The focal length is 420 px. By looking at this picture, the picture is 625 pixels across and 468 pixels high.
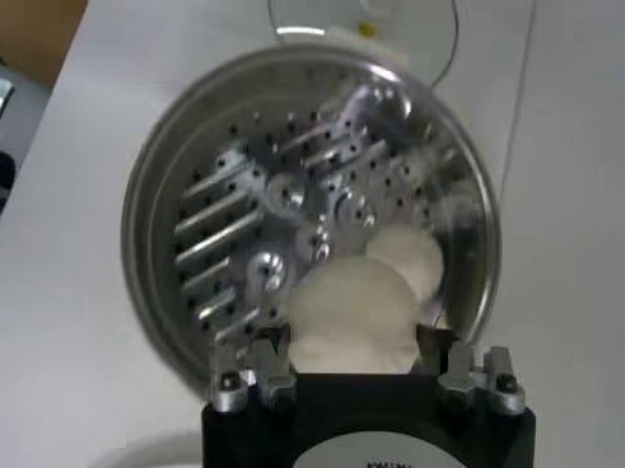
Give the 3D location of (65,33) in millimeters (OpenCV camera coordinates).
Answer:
(-649, -527, 1144)

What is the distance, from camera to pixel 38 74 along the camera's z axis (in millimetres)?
1117

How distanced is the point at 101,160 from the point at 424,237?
38.0 cm

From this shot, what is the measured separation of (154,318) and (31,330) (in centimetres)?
26.0

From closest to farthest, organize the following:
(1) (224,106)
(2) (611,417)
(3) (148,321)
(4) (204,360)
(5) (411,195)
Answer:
(3) (148,321) < (4) (204,360) < (1) (224,106) < (5) (411,195) < (2) (611,417)

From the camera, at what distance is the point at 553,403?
573mm

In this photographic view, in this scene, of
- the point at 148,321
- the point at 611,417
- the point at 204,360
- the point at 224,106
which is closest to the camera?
the point at 148,321

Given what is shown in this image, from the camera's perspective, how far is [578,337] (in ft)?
1.96

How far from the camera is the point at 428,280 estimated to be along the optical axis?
36.0 cm

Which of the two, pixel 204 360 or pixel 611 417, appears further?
pixel 611 417

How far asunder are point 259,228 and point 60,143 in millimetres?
288

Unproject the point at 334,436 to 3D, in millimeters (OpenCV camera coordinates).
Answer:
(7, 66, 135)

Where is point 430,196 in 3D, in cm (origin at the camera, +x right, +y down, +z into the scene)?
(11.9, -3.7, 41.8)

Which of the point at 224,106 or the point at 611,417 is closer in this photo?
the point at 224,106

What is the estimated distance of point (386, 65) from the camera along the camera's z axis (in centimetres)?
36.2

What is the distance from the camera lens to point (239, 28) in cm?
56.3

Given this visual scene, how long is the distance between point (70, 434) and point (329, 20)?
1.960 feet

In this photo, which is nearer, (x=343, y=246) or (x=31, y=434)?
(x=343, y=246)

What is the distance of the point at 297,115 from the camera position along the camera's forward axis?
40.1 cm

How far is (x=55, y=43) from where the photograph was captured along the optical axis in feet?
3.73

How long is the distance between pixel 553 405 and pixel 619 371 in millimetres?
128

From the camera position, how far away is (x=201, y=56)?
546 mm

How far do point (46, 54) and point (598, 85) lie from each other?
4.161 ft
